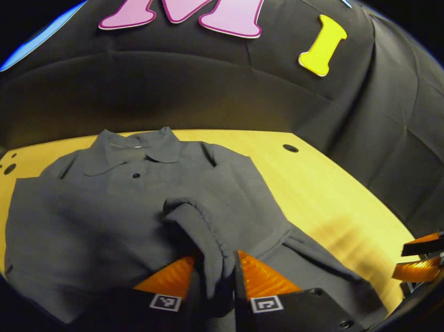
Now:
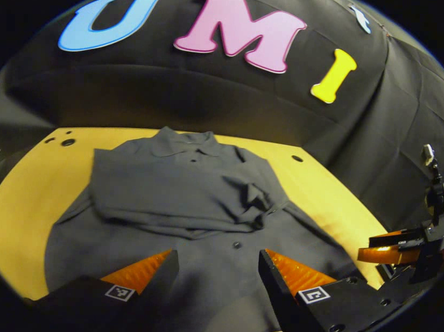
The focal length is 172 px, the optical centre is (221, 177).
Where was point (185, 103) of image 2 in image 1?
[127, 95]
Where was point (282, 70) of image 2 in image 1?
[255, 34]
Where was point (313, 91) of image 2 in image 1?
[301, 61]
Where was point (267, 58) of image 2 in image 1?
[231, 20]
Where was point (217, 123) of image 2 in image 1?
[179, 114]
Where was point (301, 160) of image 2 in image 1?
[296, 150]
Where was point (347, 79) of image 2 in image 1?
[339, 49]
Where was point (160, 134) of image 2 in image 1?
[98, 141]
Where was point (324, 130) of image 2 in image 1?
[318, 110]
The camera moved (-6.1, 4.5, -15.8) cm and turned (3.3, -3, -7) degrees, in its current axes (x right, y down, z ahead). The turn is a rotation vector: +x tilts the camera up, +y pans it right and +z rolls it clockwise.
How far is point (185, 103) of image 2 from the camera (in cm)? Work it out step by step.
In image 1: (127, 95)
Lens distortion: too large to triangulate
Depth by eye ≈ 49.6 cm
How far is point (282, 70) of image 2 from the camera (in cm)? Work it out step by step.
In image 1: (255, 34)
Lens distortion: too large to triangulate
Depth by eye ≈ 42.8 cm
